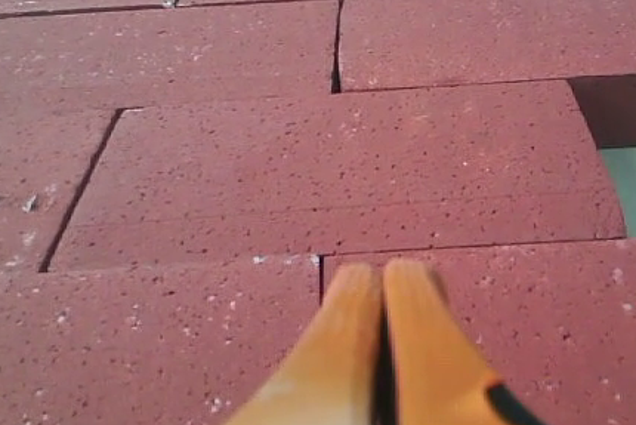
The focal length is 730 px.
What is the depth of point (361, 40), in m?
0.439
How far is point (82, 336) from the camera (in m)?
0.266
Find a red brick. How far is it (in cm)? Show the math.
Position in the image: (442, 168)
Edges: (88, 187), (600, 158)
Apparent size = sqrt((600 - 88)^2 + (187 - 158)^2) = 513 px
Physical size ≈ 23.4 cm
Distance = focal length * physical size / apparent size = 730 * 23.4 / 513 = 33.3 cm
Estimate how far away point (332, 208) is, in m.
0.315
